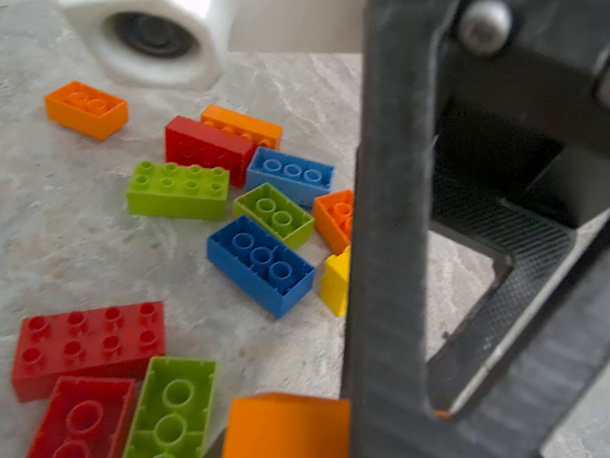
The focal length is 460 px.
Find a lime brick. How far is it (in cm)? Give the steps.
Pixel: (173, 191)
Edge pixels: (176, 217), (180, 165)
Span in pixels = √((180 − 176)² + (217 − 165)²) = 52 px
Actual span ≈ 3.5 cm
Depth = focal length × actual span / span in pixels = 460 × 3.5 / 52 = 31.0 cm
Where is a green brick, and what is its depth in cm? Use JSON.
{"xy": [168, 432], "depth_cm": 20.8}
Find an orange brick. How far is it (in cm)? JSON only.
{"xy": [82, 108], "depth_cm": 34.9}
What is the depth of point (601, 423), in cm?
27.4
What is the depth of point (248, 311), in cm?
27.2
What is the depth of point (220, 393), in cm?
23.6
